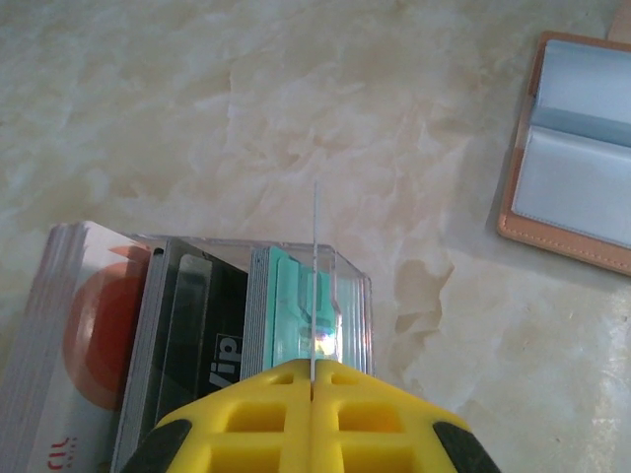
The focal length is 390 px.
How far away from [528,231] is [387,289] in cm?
7.9

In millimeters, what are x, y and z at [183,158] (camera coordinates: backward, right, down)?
(-245, -79, -52)

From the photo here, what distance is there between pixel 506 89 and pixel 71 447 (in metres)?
0.28

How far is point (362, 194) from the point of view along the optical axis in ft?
0.73

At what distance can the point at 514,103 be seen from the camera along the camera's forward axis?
240mm

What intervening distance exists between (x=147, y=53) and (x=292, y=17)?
112mm

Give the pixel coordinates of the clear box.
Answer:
[361,296]

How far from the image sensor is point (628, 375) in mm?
175

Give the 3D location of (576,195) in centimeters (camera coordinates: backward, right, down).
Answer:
(-20.3, 14.2, -2.3)

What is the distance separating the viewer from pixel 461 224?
0.693ft

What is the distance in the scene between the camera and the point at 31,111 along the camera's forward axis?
273 millimetres

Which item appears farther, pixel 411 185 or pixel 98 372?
pixel 411 185

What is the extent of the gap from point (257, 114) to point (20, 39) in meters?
0.22

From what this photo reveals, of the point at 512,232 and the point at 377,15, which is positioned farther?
the point at 377,15

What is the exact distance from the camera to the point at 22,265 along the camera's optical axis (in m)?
0.23

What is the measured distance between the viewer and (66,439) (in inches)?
4.58

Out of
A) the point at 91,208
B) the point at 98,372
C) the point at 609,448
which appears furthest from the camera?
the point at 91,208

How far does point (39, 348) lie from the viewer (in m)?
0.12
